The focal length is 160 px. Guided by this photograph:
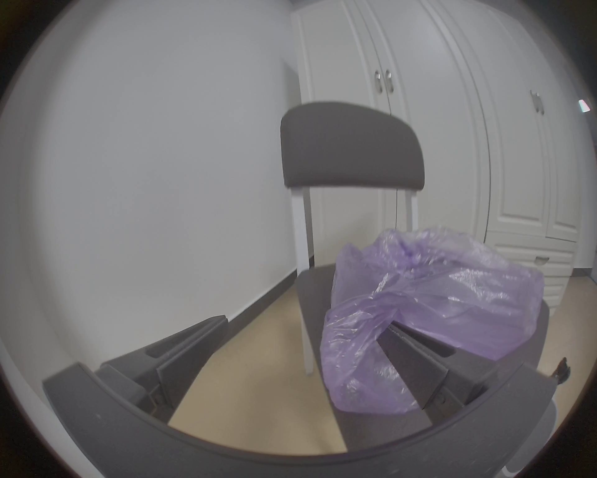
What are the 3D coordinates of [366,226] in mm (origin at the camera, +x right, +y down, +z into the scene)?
(300, -58, 675)

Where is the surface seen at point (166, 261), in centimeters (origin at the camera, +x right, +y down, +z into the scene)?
(-42.4, 7.1, 42.5)

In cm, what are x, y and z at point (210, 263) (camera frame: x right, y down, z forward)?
(-33.8, 9.1, 56.7)

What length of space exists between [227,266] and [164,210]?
0.33 m

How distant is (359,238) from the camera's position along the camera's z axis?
2.322ft

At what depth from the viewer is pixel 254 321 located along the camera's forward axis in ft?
2.48

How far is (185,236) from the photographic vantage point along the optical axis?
18.97 inches

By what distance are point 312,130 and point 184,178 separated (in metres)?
0.45

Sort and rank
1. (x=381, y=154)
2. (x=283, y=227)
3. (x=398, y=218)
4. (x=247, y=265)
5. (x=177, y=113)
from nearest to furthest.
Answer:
(x=381, y=154) < (x=177, y=113) < (x=398, y=218) < (x=247, y=265) < (x=283, y=227)

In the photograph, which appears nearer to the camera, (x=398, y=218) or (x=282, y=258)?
(x=398, y=218)

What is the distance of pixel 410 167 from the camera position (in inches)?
13.47

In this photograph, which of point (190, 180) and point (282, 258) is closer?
point (190, 180)

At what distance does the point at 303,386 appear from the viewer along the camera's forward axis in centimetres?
42.2

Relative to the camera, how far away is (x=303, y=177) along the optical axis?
0.983ft

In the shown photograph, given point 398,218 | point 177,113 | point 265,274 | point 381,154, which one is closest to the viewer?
point 381,154

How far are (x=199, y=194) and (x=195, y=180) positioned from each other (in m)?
0.05

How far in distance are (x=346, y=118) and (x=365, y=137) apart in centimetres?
6.0

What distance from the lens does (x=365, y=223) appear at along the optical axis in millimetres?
675

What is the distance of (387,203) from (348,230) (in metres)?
0.21

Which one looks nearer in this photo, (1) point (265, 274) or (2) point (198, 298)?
(2) point (198, 298)

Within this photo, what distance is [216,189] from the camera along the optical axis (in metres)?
0.57

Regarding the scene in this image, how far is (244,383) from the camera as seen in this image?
0.43m

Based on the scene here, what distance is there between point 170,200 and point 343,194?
0.67 metres
